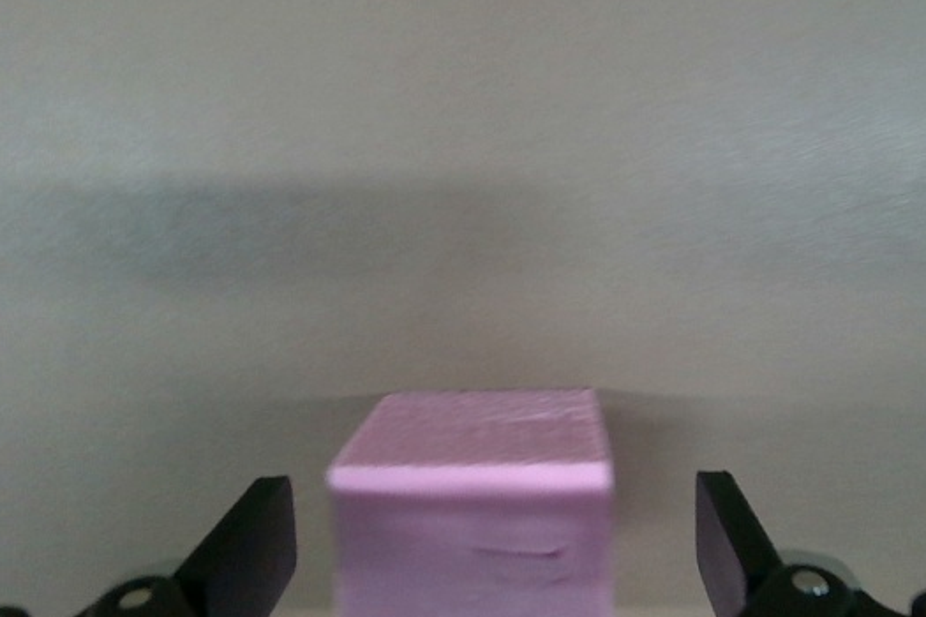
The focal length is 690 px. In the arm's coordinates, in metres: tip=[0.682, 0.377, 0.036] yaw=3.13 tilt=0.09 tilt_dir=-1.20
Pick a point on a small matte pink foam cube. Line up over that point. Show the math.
Small matte pink foam cube: at (471, 494)
Spot straight below the gripper: (495, 485)
Offset right in the image ≈ -0.003 m
Offset up in the image ≈ 0.007 m
Image right, in the arm's axes = (cos(yaw), sin(yaw)) = (cos(3.13), sin(3.13)) = (-1.000, 0.012)
Image up, in the arm's axes = (-sin(yaw), cos(yaw)) = (-0.012, -1.000)
Move = offset right · image right + offset up · image up = -0.003 · (-1.000, 0.012) + 0.007 · (-0.012, -1.000) = (0.003, -0.007) m
Target = tip + move = (0.682, 0.377) + (0.003, -0.007) = (0.685, 0.370) m
Length of the move = √(0.003² + (-0.007)²) = 0.008 m
Lined up already (within 0.02 m)? 0.008 < 0.02, so yes
